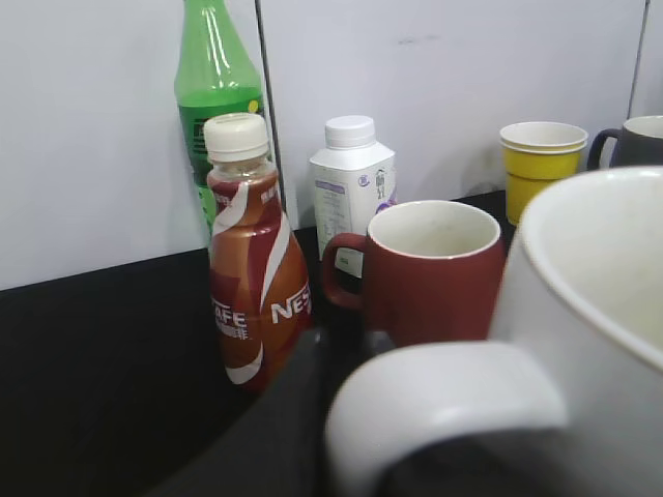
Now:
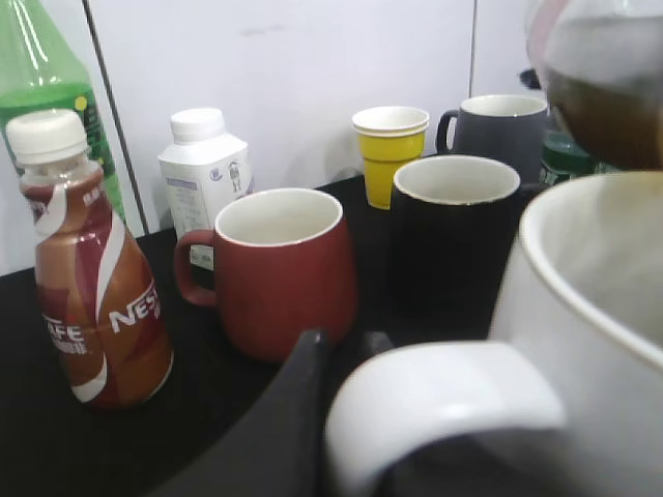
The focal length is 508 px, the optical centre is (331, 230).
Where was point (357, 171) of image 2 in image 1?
[495, 186]
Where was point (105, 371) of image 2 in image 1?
[260, 358]
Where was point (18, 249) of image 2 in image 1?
[177, 233]
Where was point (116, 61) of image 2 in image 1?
[279, 68]
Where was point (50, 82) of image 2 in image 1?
[229, 86]
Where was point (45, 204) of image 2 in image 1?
[229, 198]
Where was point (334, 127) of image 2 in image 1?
[476, 140]
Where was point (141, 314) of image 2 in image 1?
[297, 309]
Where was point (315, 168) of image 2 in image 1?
[451, 180]
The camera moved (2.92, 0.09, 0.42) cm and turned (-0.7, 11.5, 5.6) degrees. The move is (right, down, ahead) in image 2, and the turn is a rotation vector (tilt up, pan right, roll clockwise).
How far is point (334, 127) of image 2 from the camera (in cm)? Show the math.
In image 1: (476, 140)
Lens distortion: small
With the camera's turn undone = (476, 140) rotated by (0.7, -11.5, -5.6) degrees = (361, 128)
Shift in x = 361 − 334 = 27 px
Pixels from centre = 361 − 331 = 30 px
Depth = (focal length × move right − pixels from centre × move ahead) / shift = (508 × 2.92 − 30 × 0.42) / 27 = (1483.36 − 12.6) / 27 = 1470.76 / 27 = 54.5 cm
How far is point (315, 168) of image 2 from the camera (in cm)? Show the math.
In image 1: (451, 180)
Lens distortion: small
With the camera's turn undone = (451, 180) rotated by (0.7, -11.5, -5.6) degrees = (342, 169)
Shift in x = 342 − 315 = 27 px
Pixels from centre = 342 − 331 = 11 px
Depth = (focal length × move right − pixels from centre × move ahead) / shift = (508 × 2.92 − 11 × 0.42) / 27 = (1483.36 − 4.62) / 27 = 1478.74 / 27 = 54.8 cm
